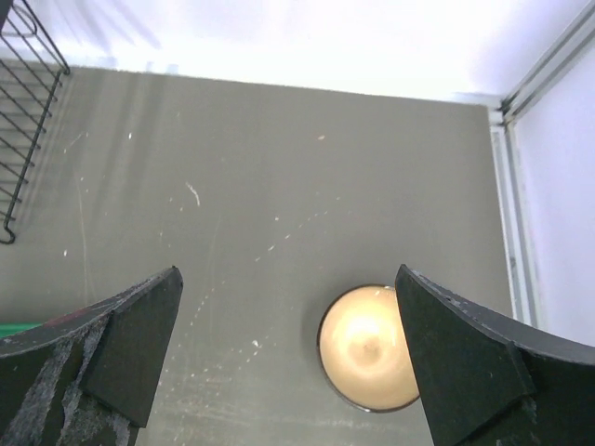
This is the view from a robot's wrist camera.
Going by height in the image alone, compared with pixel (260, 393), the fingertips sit higher.
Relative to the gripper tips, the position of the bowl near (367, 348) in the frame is lower.
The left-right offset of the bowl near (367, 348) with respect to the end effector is 8.9 centimeters right.
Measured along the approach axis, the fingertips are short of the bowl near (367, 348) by 8.8 centimeters.
